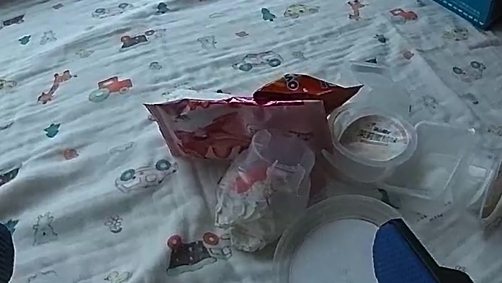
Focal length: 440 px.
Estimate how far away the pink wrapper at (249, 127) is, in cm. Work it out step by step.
Real span ≈ 12.3 cm
Edges: (159, 129), (327, 126)
Span in the image = √((327 − 159)² + (129 − 126)²) = 168 px
Distance from the camera = focal length × real span ÷ span in the image = 440 × 12.3 ÷ 168 = 32.2 cm
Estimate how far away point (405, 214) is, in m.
0.31
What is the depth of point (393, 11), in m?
0.53
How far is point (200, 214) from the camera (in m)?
0.32
